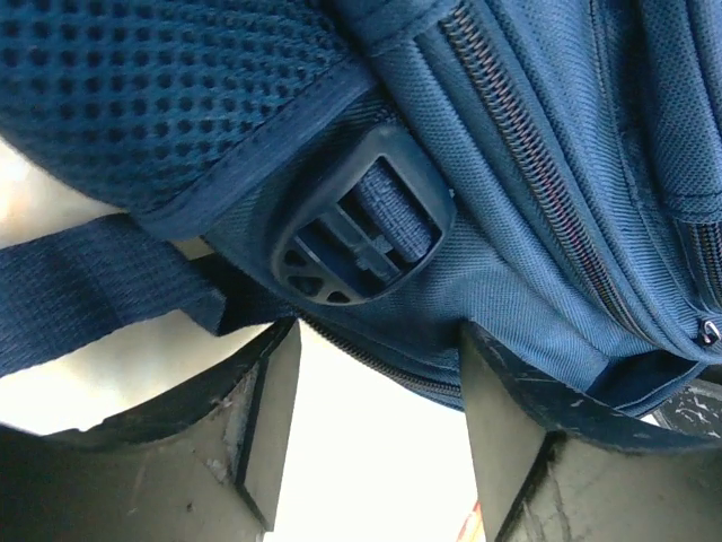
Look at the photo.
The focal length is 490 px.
what is distance of the surface at <212, 67> to the camera
[A] 13 cm
[B] 8 cm
[C] 5 cm
B
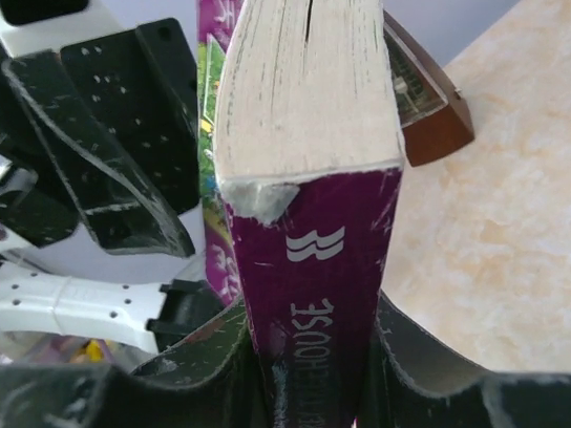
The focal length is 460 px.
what is distance of the surface at <451, 184> to the camera
[A] 28 cm
[B] 54 cm
B
